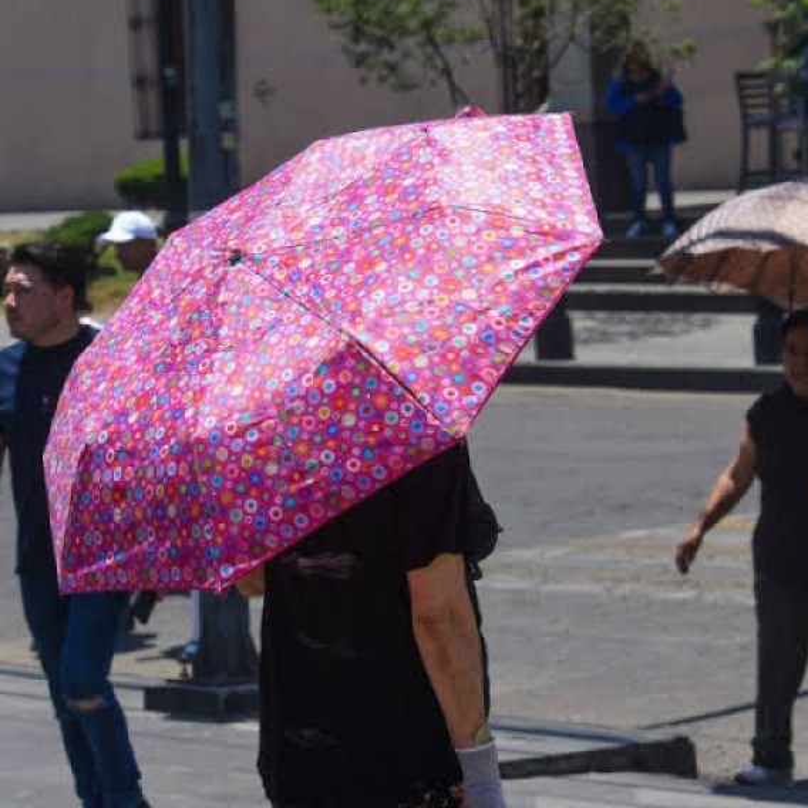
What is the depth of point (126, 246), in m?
11.38
